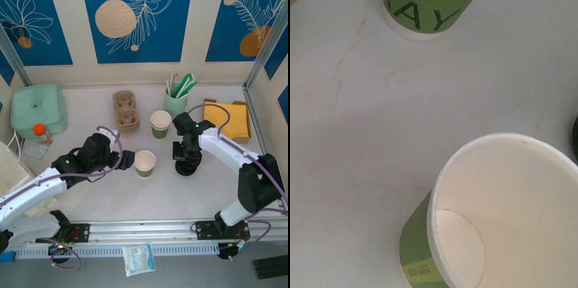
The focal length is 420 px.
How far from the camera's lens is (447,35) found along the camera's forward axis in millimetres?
362

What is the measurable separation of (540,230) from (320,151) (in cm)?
15.1

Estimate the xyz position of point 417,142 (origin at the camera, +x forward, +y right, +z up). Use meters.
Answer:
(0.315, -0.013, 0.001)

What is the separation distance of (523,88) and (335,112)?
163 millimetres

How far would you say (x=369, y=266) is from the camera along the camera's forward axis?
0.884 ft

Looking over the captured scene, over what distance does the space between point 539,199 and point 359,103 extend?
0.488 feet

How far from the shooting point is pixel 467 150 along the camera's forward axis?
197 mm

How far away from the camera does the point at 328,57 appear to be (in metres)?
0.316

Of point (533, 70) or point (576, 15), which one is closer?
point (533, 70)

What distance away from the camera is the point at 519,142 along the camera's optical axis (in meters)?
0.210

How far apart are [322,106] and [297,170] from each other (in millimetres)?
52

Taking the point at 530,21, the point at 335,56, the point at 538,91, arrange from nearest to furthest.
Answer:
the point at 335,56 → the point at 538,91 → the point at 530,21

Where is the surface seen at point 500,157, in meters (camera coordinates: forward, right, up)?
(0.220, 0.033, -0.007)

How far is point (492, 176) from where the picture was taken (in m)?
0.238

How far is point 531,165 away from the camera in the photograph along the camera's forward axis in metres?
0.222

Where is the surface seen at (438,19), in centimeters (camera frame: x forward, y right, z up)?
(32.1, 0.3, 9.4)

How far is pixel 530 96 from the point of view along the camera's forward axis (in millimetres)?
366

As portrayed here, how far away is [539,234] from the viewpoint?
241 mm

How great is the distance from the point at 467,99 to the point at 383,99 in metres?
0.069

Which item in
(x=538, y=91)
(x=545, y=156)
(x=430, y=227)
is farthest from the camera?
(x=538, y=91)

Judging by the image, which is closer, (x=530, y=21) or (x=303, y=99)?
(x=303, y=99)

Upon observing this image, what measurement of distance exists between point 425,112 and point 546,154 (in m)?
0.131

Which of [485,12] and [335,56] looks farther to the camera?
[485,12]
